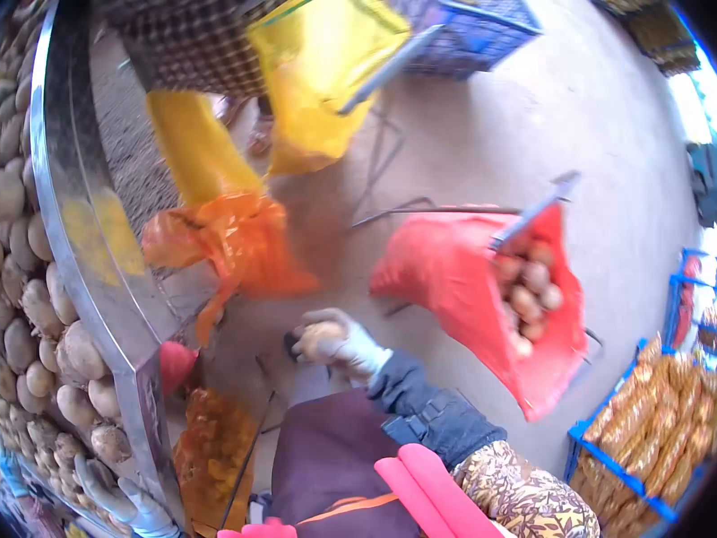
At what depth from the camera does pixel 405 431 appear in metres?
0.328

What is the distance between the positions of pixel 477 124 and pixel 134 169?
1454mm

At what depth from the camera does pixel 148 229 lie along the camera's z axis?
1.649 feet

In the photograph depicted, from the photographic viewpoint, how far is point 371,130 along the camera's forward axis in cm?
86.8

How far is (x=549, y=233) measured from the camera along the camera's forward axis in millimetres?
441

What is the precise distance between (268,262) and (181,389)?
0.887 meters

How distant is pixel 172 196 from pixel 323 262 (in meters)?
0.635

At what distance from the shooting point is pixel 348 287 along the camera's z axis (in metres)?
1.004

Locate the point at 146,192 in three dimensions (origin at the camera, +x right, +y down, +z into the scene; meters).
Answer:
(-0.800, -0.293, 0.785)

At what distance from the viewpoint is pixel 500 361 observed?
1.190 ft

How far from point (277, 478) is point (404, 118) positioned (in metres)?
1.172

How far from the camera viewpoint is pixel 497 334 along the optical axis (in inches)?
13.68

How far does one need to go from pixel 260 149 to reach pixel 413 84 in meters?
0.621

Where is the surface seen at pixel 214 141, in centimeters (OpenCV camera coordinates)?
(-33.0, -29.9, 52.5)

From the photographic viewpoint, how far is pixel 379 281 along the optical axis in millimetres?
945

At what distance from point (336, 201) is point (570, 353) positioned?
82.2 centimetres

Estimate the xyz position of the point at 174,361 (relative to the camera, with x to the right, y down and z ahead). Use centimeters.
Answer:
(-67.2, 34.6, 80.5)

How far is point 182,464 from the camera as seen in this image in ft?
1.678
